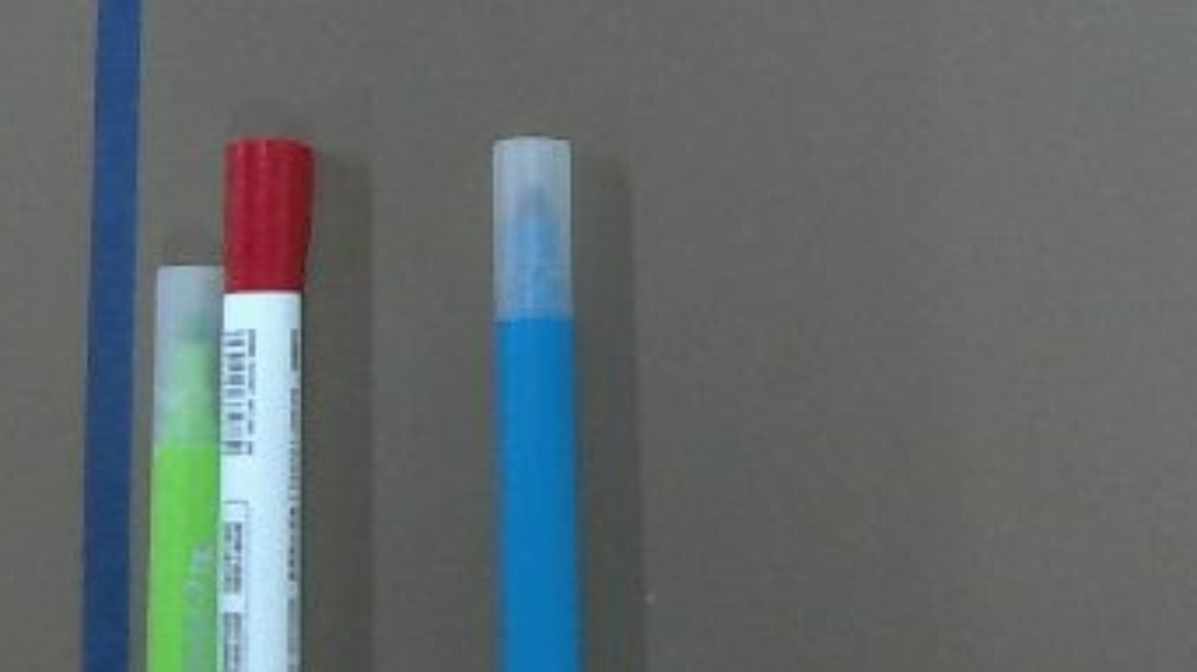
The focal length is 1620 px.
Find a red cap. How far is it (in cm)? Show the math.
Location: (264, 169)
Edges: (269, 141), (269, 288)
Size in the image = 288 - 141 = 147 px
Actual size: about 3.0 cm
Depth = focal length * actual size / size in the image = 1620 * 3.0 / 147 = 33.1 cm
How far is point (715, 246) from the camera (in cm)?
32.3
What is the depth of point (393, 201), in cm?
33.3
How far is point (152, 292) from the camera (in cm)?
33.7
